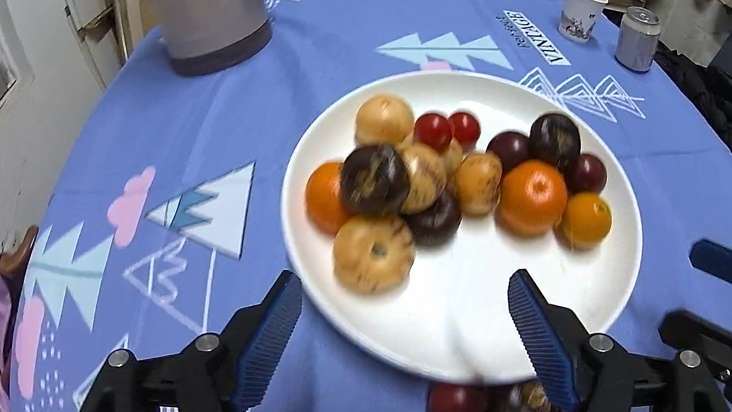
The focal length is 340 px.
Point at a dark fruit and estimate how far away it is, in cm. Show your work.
Position in the image: (375, 182)
Edge pixels: (375, 145), (375, 215)
Size in pixels = 215 - 145 = 70 px
Actual size ≈ 3.7 cm
Depth = focal length * actual size / size in pixels = 340 * 3.7 / 70 = 18.0 cm
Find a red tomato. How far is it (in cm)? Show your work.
Position in the image: (433, 131)
Edge pixels: (416, 121), (451, 139)
Size in pixels = sqrt((451 - 416)^2 + (139 - 121)^2) = 39 px
Actual size ≈ 2.5 cm
Depth = focal length * actual size / size in pixels = 340 * 2.5 / 39 = 21.8 cm
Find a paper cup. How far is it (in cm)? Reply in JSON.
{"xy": [583, 4], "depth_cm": 39.7}
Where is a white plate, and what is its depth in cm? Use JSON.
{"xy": [445, 327], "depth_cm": 18.7}
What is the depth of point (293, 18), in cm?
44.5
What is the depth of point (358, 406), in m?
0.161
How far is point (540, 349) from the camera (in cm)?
8.5
